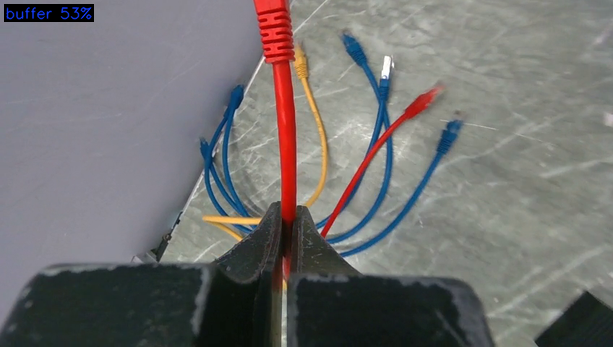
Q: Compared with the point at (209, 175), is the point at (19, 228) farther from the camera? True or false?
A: False.
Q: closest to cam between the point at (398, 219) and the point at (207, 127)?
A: The point at (398, 219), I think.
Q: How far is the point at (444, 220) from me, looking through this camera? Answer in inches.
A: 12.3 inches or so.
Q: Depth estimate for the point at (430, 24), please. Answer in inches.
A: About 12.1 inches.
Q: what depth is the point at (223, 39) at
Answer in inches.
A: Maybe 13.0 inches.
